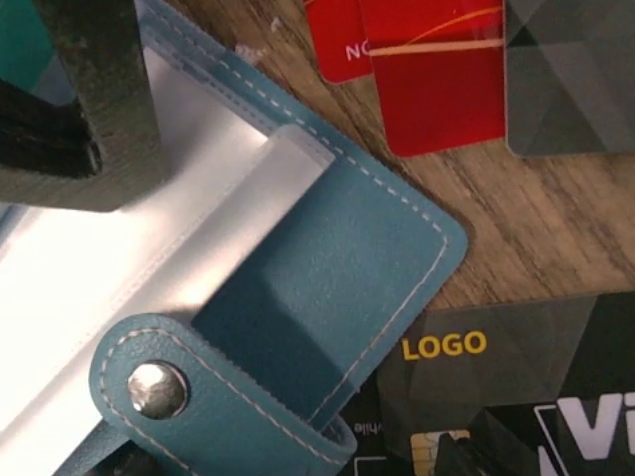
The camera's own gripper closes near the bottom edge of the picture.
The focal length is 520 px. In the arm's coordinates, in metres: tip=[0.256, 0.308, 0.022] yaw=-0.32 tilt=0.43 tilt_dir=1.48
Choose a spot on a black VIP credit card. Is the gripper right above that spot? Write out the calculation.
Black VIP credit card: at (592, 392)
Going straight down, the gripper lands at: (300, 470)
Gap right in the image ≈ 0.053 m
Gap up in the image ≈ 0.014 m
Image right, in the arm's axes = (cos(yaw), sin(yaw)) = (cos(-0.32), sin(-0.32)) = (0.949, -0.315)
Image up, in the arm's axes = (-sin(yaw), cos(yaw)) = (0.315, 0.949)
Move = gap right × image right + gap up × image up = 0.053 × (0.949, -0.315) + 0.014 × (0.315, 0.949) = (0.055, -0.003) m
Target = tip + move = (0.256, 0.308) + (0.055, -0.003) = (0.311, 0.305) m
Length of the move = √(0.055² + (-0.003)²) = 0.055 m
Lined up (within 0.02 m)? 0.055 ≥ 0.02, so no
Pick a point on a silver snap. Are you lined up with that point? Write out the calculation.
Silver snap: at (155, 383)
Going straight down, the gripper lands at: (300, 470)
Gap right in the image ≈ -0.020 m
Gap up in the image ≈ 0.020 m
Image right, in the arm's axes = (cos(yaw), sin(yaw)) = (cos(-0.32), sin(-0.32)) = (0.949, -0.315)
Image up, in the arm's axes = (-sin(yaw), cos(yaw)) = (0.315, 0.949)
Move = gap right × image right + gap up × image up = -0.020 × (0.949, -0.315) + 0.020 × (0.315, 0.949) = (-0.013, 0.025) m
Target = tip + move = (0.256, 0.308) + (-0.013, 0.025) = (0.243, 0.333) m
Length of the move = √((-0.013)² + 0.025²) = 0.028 m
Lined up (within 0.02 m)? 0.028 ≥ 0.02, so no
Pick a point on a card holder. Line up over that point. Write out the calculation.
Card holder: at (334, 252)
Going straight down, the gripper lands at: (300, 470)
Gap right in the image ≈ 0.006 m
Gap up in the image ≈ 0.040 m
Image right, in the arm's axes = (cos(yaw), sin(yaw)) = (cos(-0.32), sin(-0.32)) = (0.949, -0.315)
Image up, in the arm's axes = (-sin(yaw), cos(yaw)) = (0.315, 0.949)
Move = gap right × image right + gap up × image up = 0.006 × (0.949, -0.315) + 0.040 × (0.315, 0.949) = (0.018, 0.036) m
Target = tip + move = (0.256, 0.308) + (0.018, 0.036) = (0.274, 0.344) m
Length of the move = √(0.018² + 0.036²) = 0.040 m
Lined up to begin with (within 0.02 m)? 0.040 ≥ 0.02, so no
